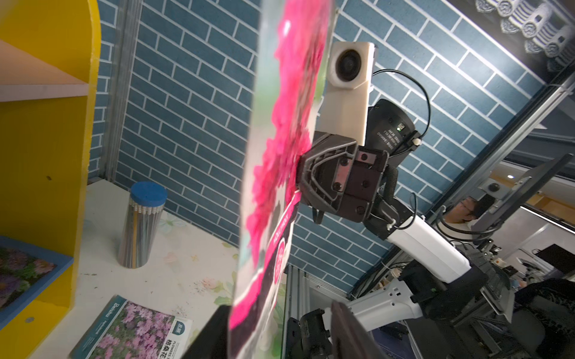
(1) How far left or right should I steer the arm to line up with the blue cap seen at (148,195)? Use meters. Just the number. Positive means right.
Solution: -0.276
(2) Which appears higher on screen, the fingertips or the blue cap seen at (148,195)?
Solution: the blue cap seen at (148,195)
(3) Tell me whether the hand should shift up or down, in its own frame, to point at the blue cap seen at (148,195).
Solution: down
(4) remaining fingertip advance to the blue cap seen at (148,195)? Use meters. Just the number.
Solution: 0.311
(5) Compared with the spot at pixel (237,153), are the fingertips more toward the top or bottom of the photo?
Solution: bottom
